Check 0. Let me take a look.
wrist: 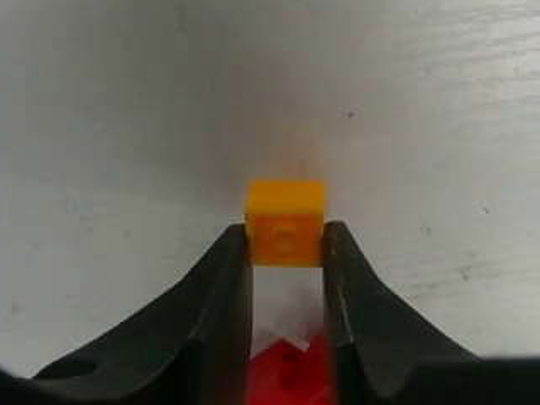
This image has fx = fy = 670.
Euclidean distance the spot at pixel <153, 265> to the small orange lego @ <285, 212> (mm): 50
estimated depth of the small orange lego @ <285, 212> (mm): 137
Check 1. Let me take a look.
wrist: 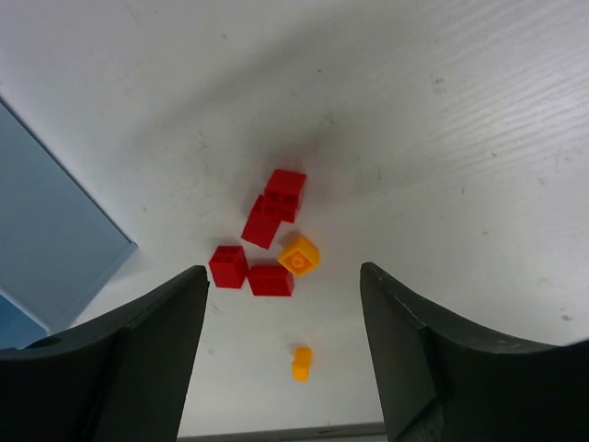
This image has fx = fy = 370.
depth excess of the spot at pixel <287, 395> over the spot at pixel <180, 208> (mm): 94
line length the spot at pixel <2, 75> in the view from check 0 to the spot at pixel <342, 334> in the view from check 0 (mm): 94
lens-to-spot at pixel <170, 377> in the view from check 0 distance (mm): 71
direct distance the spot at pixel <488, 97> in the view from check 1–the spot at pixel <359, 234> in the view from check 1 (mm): 85
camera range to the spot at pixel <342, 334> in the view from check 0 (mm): 88
